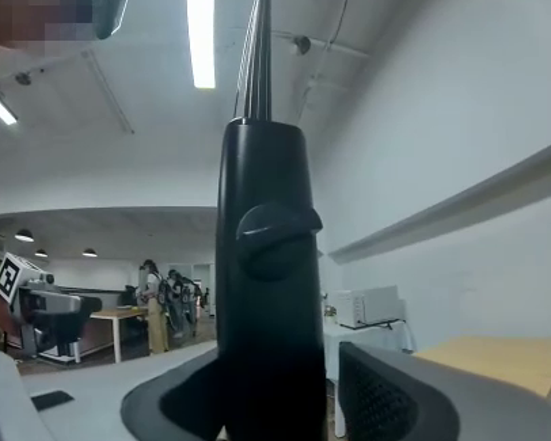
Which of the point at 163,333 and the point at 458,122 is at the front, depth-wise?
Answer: The point at 458,122 is the nearer one.
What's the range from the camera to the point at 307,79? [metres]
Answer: 2.11 m, roughly.
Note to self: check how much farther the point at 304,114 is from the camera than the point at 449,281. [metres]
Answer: I'd say 1.54 m.
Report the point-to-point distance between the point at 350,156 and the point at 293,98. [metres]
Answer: Approximately 1.11 m.
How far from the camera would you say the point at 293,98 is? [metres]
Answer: About 2.48 m from the camera.
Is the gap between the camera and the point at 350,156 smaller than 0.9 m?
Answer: No.
